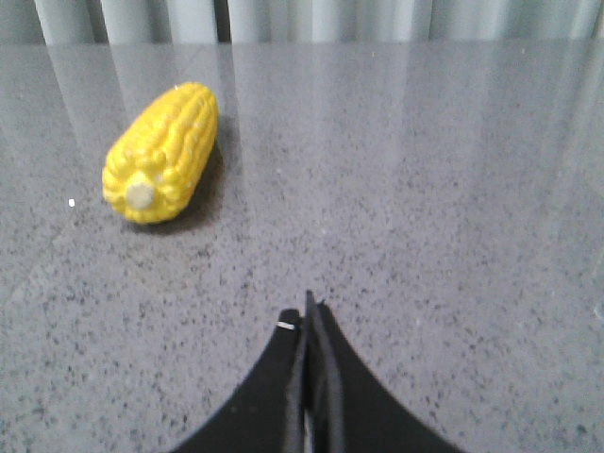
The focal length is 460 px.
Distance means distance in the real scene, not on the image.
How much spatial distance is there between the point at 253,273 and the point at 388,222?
0.086m

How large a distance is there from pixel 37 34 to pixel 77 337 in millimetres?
640

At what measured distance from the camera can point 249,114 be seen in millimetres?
420

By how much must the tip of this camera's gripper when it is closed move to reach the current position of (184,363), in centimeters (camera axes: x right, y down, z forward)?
(-4.8, 2.6, 6.6)

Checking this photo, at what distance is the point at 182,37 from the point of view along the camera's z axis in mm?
670

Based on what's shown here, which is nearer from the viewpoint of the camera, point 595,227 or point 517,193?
point 595,227

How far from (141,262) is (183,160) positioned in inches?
2.27

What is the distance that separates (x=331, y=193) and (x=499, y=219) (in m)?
0.099

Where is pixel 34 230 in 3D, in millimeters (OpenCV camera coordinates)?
(-148, 9, 263)

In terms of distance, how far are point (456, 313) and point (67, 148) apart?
0.305 m

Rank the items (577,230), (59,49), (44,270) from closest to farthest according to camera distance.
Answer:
(44,270) → (577,230) → (59,49)

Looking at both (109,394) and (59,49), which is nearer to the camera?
(109,394)

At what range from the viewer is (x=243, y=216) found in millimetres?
274

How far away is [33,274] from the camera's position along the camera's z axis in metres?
0.230

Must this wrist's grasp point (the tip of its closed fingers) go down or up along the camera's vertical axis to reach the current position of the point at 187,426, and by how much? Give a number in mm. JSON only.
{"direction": "down", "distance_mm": 40}

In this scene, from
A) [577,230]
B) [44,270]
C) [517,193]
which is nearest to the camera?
[44,270]

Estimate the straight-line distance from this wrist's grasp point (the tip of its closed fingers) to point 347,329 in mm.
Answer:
84

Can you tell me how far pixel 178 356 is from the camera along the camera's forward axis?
18.6 centimetres

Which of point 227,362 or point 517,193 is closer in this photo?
point 227,362

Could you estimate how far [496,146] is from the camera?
354 mm

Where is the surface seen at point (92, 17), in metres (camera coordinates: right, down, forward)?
(-0.294, -0.282, 0.667)

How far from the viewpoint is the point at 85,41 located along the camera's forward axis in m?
0.679

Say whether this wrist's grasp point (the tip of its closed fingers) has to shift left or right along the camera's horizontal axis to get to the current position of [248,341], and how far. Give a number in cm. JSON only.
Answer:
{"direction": "left", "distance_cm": 2.4}

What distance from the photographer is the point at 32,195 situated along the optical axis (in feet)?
0.974

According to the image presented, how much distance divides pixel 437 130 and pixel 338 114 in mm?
88

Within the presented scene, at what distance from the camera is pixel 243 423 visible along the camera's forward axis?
2.67 inches

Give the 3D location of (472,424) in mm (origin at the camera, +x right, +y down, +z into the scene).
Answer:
(59, 71, 160)
